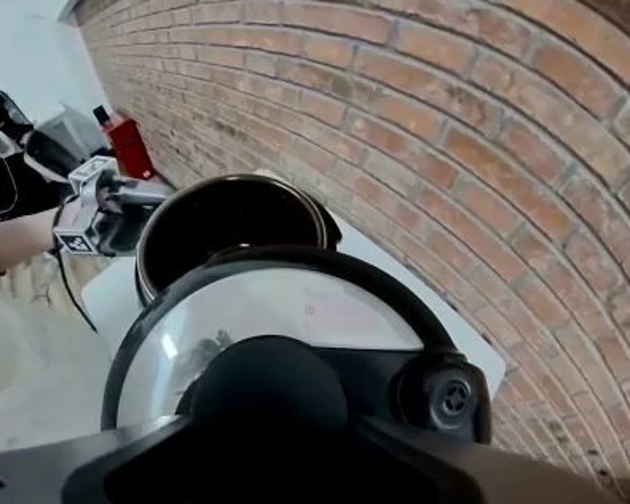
farther of point (366, 192) and point (429, 161)	point (366, 192)
distance from point (142, 166) to point (437, 214) (mm)	2154
Euclidean point (366, 192)–point (480, 271) (mm)	279
